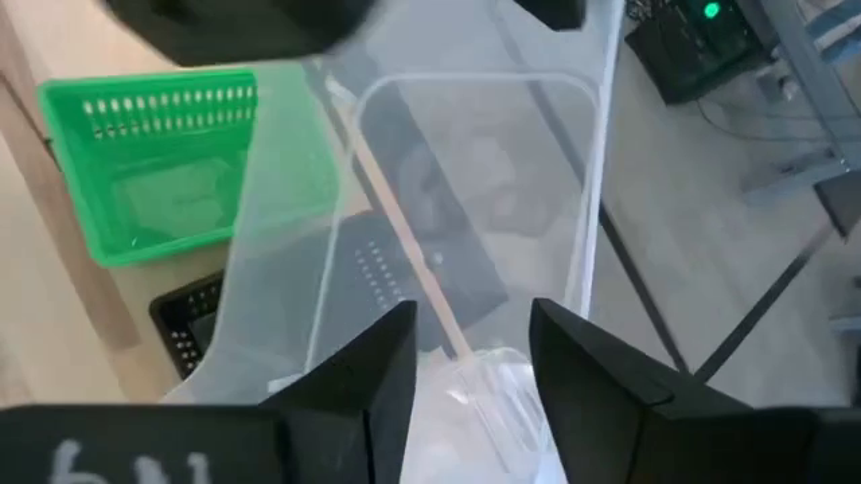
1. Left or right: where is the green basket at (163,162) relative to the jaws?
It's left for the green basket at (163,162).
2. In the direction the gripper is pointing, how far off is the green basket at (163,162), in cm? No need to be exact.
It's 25 centimetres.
